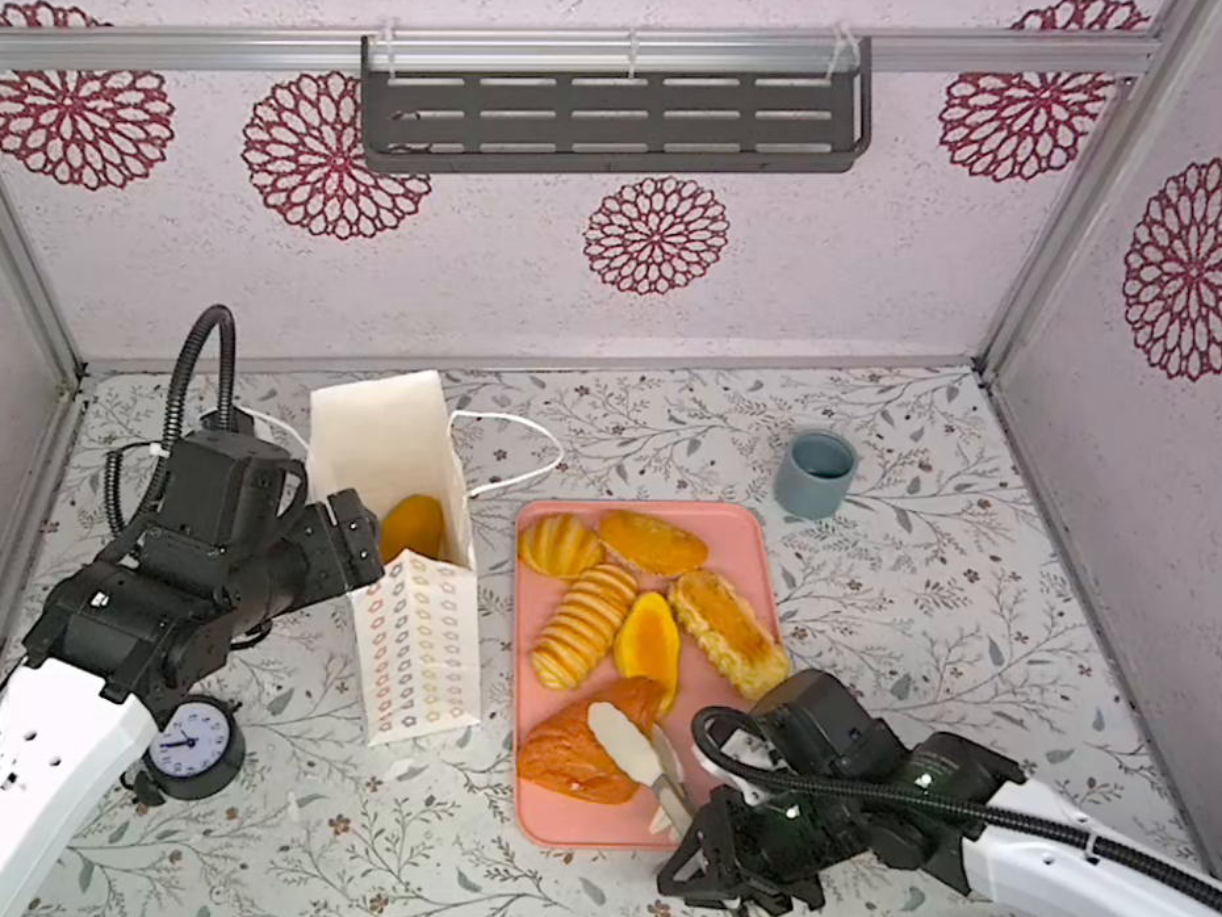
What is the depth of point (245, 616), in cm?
57.9
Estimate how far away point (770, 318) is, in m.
1.242
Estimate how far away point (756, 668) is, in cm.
92.4
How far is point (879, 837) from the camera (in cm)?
59.7
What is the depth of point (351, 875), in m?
0.846
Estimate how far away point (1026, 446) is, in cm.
122.7
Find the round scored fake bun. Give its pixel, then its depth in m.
(560, 545), 1.018 m
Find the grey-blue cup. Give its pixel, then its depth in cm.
(814, 478), 104.5 cm
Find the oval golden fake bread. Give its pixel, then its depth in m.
(645, 544), 1.012 m
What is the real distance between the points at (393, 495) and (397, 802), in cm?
28.8
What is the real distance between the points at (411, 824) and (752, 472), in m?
0.553
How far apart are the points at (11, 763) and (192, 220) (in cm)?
79.3
